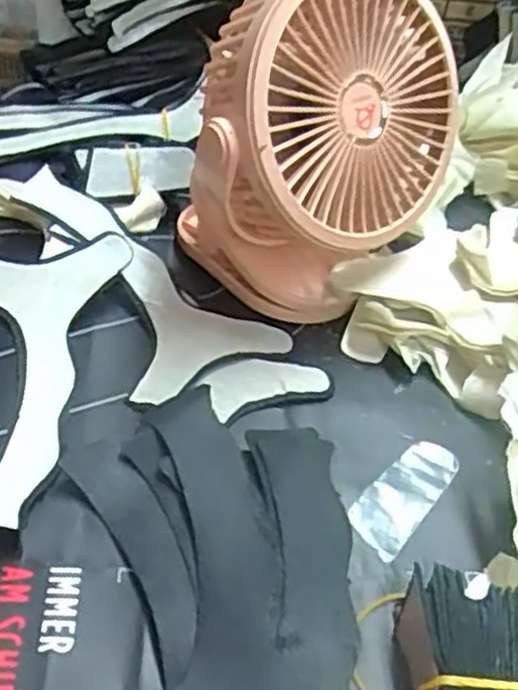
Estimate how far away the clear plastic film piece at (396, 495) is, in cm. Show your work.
Opposite edges: (439, 445), (365, 543)
Actual size ≈ 5.5 cm
Apparent size = √((439 - 365)² + (543 - 445)²) = 123 px
Focal length ≈ 770 px
Depth = focal length · actual size / apparent size = 770 · 5.5 / 123 = 34.4 cm
